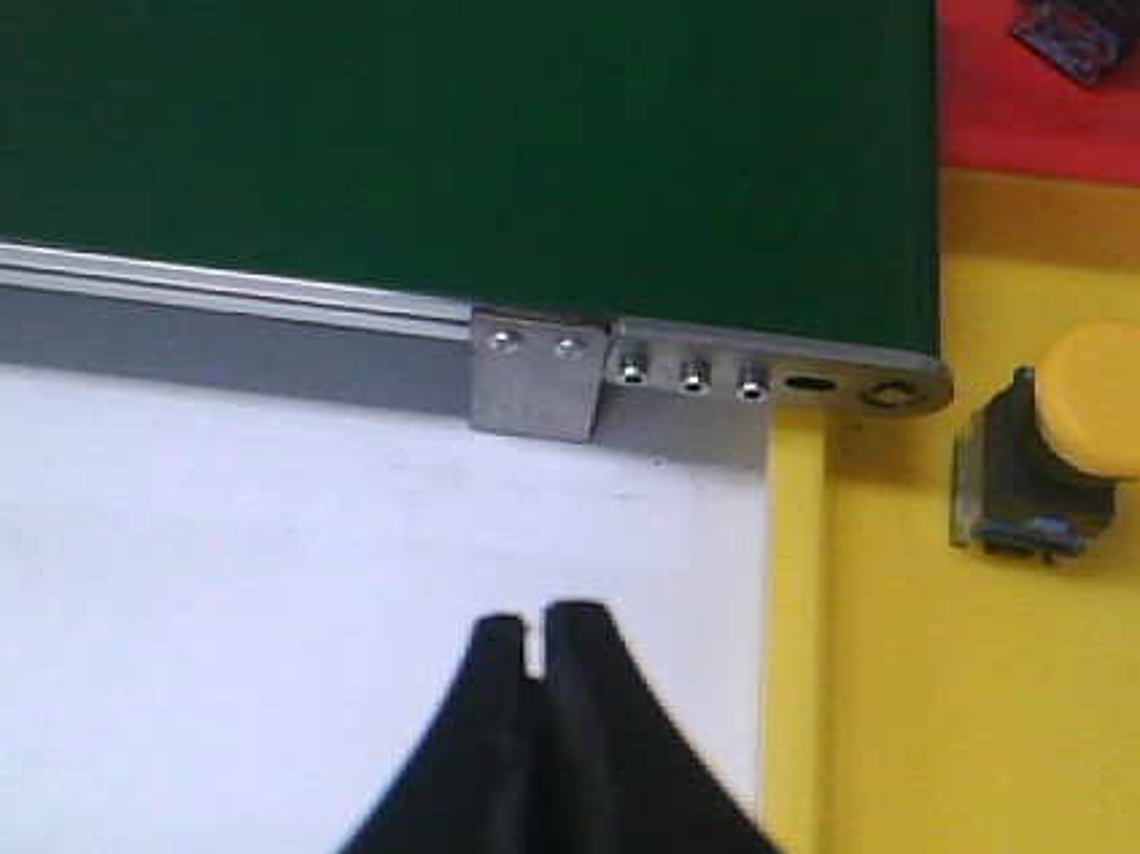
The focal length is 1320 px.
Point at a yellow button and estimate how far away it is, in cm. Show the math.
Position in the image: (1122, 402)
Opposite edges: (1122, 321), (1122, 478)
Apparent size = 478 - 321 = 157 px
Physical size ~ 3.7 cm
Depth = focal length * physical size / apparent size = 1320 * 3.7 / 157 = 31.1 cm
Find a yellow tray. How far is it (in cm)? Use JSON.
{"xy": [1098, 779], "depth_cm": 33.2}
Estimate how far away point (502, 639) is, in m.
0.107
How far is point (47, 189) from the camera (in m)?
0.317
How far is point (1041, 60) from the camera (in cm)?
43.1
